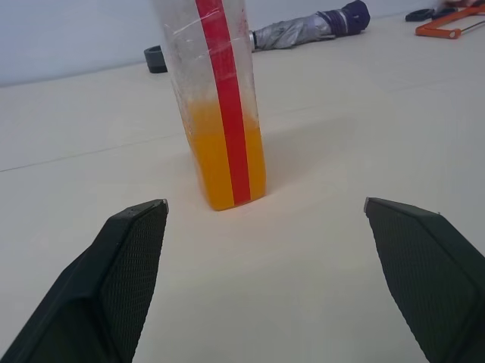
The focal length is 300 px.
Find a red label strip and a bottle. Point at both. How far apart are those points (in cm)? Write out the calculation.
Red label strip: pixel (236, 149), depth ~ 18.6 cm
Bottle: pixel (206, 45), depth ~ 15.6 cm
Gap in the image plane ~ 5.3 cm
Depth gap = 18.6 - 15.6 = 3.0 cm
Total distance = sqrt(gap in the image plane**2 + depth gap**2) = sqrt(5.3**2 + 3.0**2) = 6.1 cm
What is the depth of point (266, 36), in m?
0.534
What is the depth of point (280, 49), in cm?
54.0
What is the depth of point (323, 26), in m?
0.531
